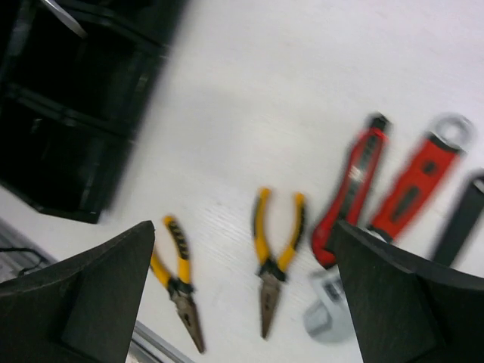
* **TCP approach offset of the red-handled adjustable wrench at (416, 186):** 9.5 cm
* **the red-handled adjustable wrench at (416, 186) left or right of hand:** right
